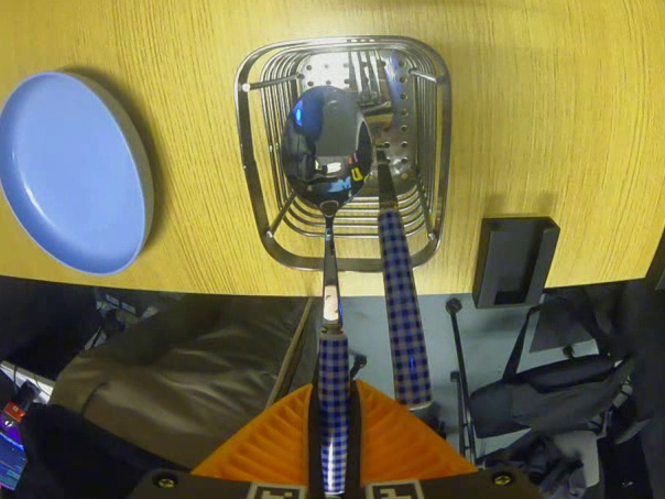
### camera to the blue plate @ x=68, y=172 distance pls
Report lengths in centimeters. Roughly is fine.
26 cm

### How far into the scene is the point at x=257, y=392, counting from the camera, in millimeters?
373 mm

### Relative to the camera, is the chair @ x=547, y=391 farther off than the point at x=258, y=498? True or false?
True

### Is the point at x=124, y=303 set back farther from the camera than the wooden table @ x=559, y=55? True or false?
True

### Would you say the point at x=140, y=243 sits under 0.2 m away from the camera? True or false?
False

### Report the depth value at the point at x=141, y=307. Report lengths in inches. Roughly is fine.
38 in

